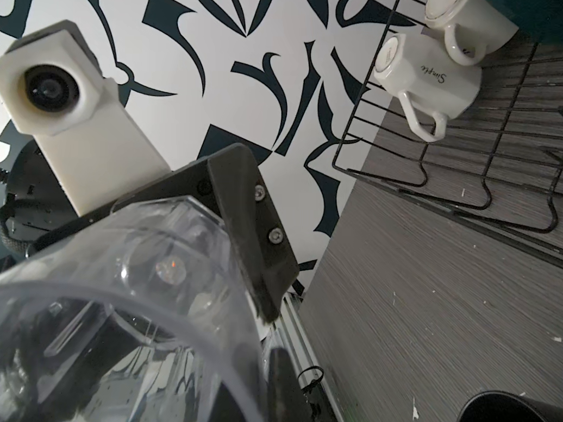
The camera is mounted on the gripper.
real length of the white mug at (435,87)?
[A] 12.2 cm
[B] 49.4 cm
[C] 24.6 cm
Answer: [A]
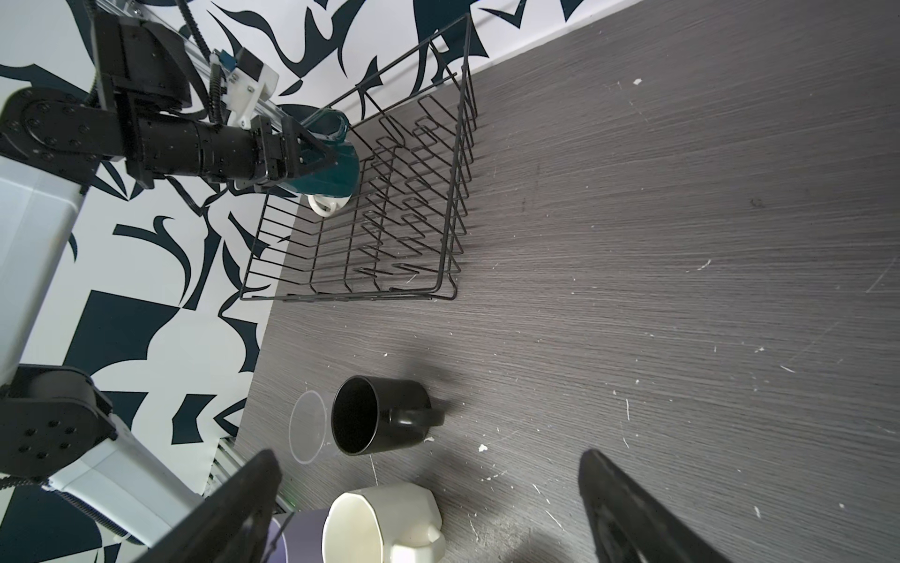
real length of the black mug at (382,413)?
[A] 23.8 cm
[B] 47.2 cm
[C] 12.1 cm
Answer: [C]
